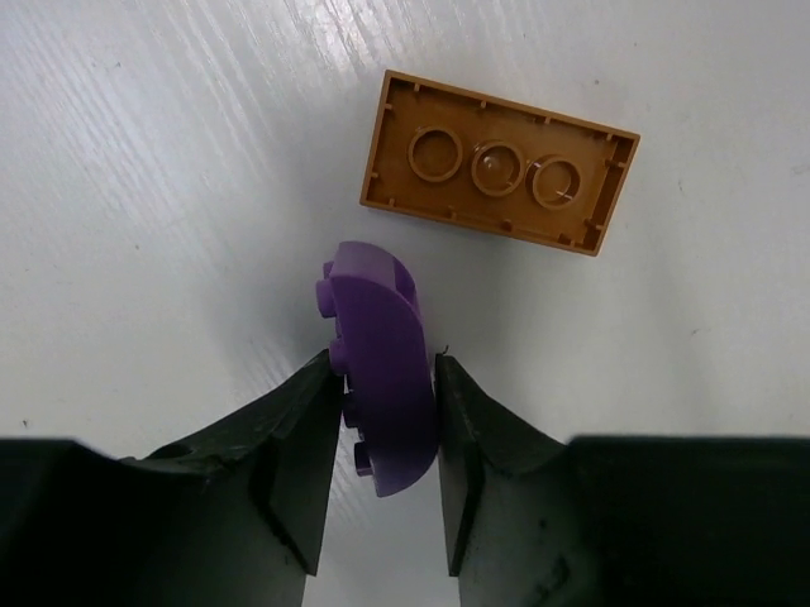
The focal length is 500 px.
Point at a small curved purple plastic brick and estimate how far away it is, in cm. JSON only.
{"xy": [373, 299], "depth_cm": 11.4}
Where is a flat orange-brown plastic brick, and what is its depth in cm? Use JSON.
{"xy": [499, 162], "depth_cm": 12.5}
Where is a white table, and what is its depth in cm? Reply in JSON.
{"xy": [152, 191], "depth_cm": 13.1}
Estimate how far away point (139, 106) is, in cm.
12.4
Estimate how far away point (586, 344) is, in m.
0.155
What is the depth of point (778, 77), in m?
0.130
